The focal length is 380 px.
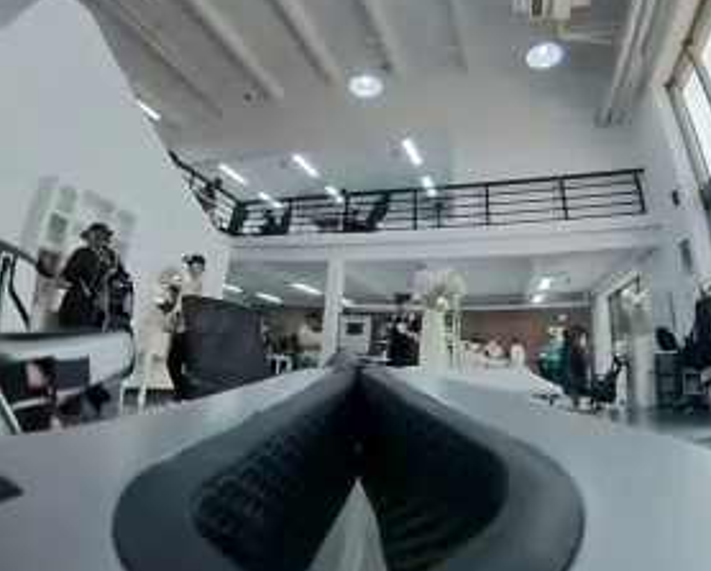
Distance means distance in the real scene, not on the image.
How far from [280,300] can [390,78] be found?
478.7 centimetres

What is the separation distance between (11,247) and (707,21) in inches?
259.67

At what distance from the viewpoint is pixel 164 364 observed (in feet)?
12.739

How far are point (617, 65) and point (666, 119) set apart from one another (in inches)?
40.35

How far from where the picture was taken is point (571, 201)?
208.22 inches

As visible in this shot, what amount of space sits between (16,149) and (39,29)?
109.3cm

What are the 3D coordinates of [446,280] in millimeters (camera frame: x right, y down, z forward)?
(261, -10, 1114)

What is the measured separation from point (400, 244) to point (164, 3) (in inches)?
218.76

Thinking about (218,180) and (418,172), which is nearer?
(418,172)

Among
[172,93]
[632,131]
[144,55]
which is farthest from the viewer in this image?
[172,93]

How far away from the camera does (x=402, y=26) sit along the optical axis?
5.121 meters

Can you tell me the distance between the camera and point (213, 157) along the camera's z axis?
749.9 cm

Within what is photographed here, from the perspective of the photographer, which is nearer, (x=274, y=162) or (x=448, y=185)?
(x=448, y=185)

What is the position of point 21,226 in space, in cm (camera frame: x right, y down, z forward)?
(-267.0, -31.6, 255.7)

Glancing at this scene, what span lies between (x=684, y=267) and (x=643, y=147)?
6.585 feet

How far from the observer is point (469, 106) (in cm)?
589.0

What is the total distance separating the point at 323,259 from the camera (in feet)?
21.476

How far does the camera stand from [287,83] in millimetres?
6807

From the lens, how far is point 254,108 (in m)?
7.331

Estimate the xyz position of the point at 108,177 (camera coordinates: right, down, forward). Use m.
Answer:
(-2.445, -0.942, 3.350)

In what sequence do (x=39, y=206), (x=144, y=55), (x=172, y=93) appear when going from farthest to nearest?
1. (x=172, y=93)
2. (x=144, y=55)
3. (x=39, y=206)

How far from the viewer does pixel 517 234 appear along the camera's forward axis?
537.3 centimetres

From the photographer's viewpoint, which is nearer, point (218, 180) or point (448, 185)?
point (448, 185)
